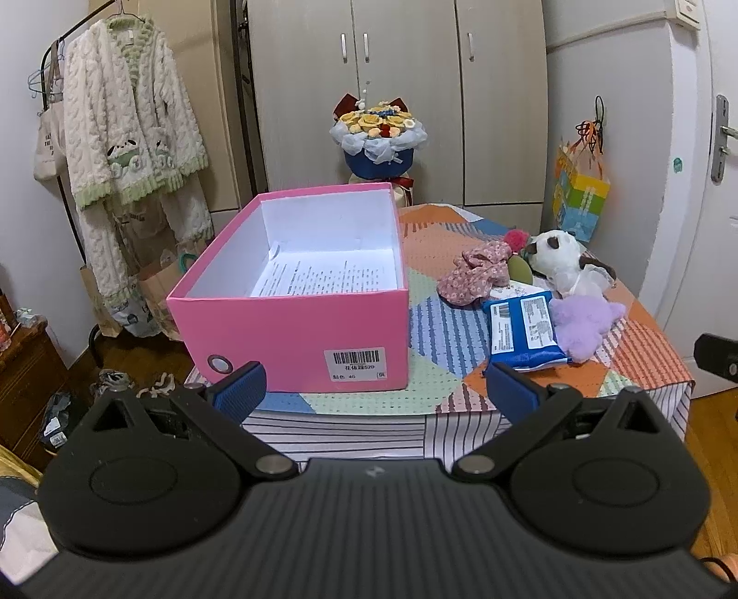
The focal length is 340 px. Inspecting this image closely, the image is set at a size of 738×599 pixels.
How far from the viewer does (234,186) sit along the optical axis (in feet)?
4.13

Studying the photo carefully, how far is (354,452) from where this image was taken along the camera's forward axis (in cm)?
28.4

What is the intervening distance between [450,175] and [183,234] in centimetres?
105.0

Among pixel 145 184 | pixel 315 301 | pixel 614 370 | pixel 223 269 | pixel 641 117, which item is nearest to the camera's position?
pixel 315 301

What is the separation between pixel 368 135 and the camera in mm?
843

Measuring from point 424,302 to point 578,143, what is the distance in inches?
32.67

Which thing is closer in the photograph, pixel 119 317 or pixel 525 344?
pixel 525 344

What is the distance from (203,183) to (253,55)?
56.2cm

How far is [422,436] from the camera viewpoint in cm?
27.9

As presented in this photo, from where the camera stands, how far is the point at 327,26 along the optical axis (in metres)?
0.89

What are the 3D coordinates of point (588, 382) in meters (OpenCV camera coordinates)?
(0.215, 0.097, 0.284)

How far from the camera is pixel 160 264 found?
113.6cm

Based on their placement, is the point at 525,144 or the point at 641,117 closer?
the point at 641,117

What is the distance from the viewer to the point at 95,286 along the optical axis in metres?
1.11

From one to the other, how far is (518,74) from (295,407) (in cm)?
124.4

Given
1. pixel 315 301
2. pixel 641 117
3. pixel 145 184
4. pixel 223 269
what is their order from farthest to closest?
pixel 145 184
pixel 641 117
pixel 223 269
pixel 315 301

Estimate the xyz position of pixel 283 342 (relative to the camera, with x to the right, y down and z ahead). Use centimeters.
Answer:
(-7.1, 4.6, 26.7)

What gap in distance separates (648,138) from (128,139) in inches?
55.53

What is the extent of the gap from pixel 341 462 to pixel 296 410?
0.25 m

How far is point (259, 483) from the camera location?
0.06 meters

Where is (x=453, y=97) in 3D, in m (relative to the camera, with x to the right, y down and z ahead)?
(0.276, -0.638, 1.027)

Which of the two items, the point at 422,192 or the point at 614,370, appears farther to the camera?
the point at 422,192

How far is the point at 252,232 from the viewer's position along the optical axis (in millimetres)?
463
